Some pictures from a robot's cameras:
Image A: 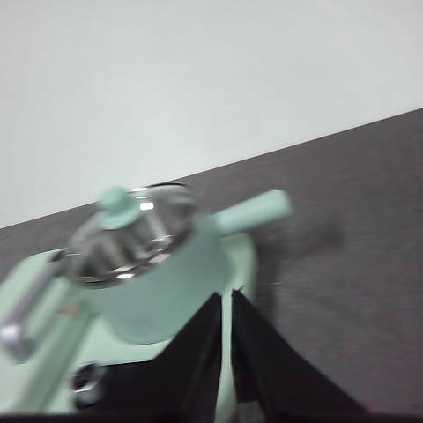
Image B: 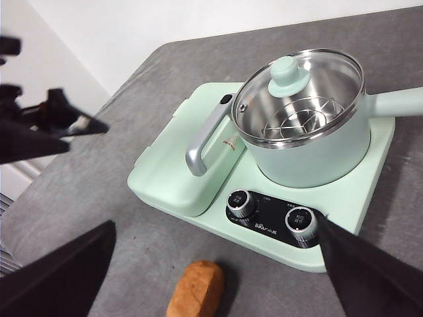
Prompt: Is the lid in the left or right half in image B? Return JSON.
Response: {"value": "right"}

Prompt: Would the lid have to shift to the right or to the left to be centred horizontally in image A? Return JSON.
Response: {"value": "right"}

